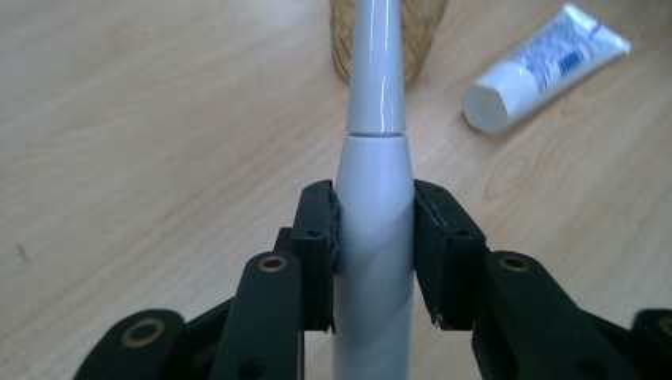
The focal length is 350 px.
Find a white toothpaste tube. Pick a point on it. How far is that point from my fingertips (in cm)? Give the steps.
Where the fingertips would meet: pixel (365, 213), depth ≈ 11.4 cm
White toothpaste tube: pixel (546, 67), depth ≈ 23.0 cm
Forward = object depth - fingertip depth = 23.0 - 11.4 = 11.6 cm
Right of the fingertips ≈ 13.2 cm
Down from the fingertips ≈ -9.1 cm
Total distance = √(forward² + right² + down²) = √(11.6² + 13.2² + (-9.1)²) = 19.8 cm
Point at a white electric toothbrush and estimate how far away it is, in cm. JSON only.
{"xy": [373, 151], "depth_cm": 9.3}
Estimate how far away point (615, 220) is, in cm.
22.1
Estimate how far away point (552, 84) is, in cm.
23.2
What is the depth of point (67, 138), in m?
0.240
